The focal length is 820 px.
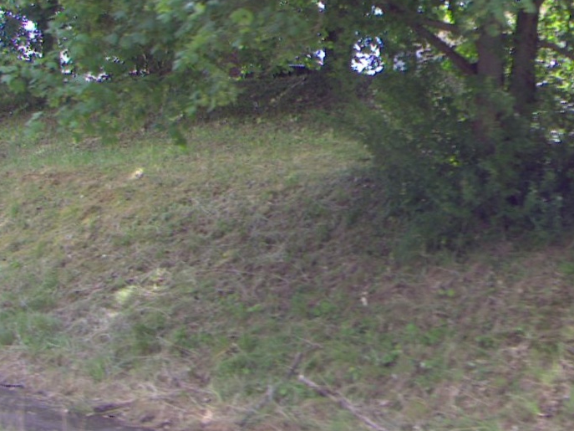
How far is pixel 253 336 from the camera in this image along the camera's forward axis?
26.6 ft

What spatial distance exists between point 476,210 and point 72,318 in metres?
4.65

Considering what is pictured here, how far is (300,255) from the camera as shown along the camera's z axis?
9796 millimetres

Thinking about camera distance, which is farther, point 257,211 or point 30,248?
point 30,248

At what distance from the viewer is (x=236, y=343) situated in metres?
8.24

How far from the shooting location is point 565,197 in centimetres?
849

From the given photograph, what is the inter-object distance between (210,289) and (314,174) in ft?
10.3

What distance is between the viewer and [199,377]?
25.6 ft

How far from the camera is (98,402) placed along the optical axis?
7.54m

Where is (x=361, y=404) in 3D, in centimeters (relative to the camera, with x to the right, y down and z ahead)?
(61, 151, 674)

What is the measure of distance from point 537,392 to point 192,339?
368 centimetres

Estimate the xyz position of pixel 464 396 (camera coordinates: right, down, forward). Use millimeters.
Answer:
(1428, 1391, 6435)

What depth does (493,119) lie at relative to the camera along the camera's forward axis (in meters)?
7.68

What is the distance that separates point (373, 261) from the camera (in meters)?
8.99

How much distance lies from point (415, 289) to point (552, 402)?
2317 millimetres

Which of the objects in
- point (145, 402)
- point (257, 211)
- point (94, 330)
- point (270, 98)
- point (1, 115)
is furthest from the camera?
point (1, 115)

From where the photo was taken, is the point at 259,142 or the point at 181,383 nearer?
the point at 181,383

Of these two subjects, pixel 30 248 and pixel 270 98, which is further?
pixel 270 98

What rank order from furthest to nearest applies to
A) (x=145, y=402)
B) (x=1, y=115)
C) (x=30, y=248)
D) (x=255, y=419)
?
(x=1, y=115), (x=30, y=248), (x=145, y=402), (x=255, y=419)

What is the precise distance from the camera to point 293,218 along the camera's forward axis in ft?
34.9

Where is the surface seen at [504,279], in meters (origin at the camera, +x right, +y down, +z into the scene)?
(2.14, 0.59, 7.90)

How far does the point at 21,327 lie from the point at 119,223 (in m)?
2.72

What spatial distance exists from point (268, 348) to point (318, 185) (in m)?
4.05
